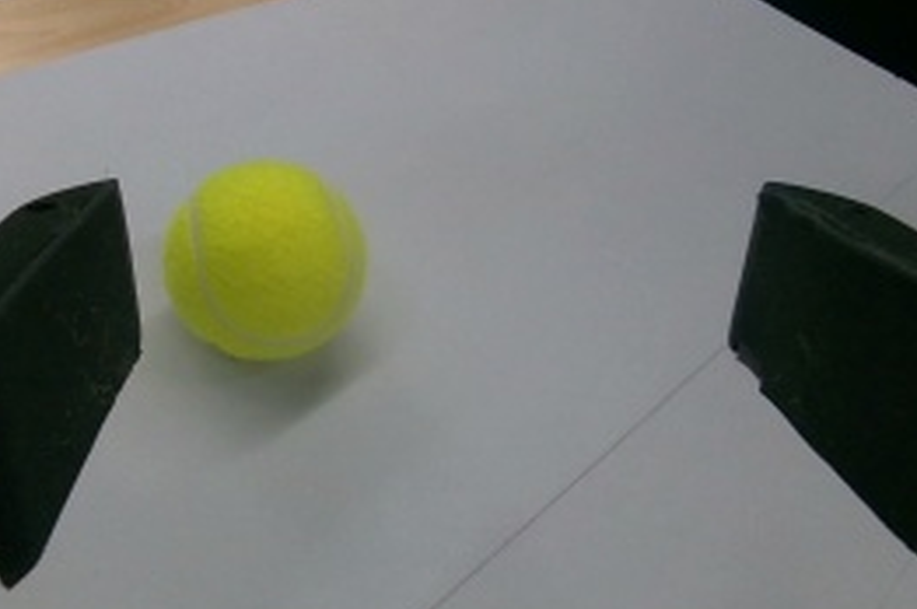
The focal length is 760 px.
range to the fuzzy yellow tennis ball ... 226 millimetres
object width the fuzzy yellow tennis ball ... 63 millimetres
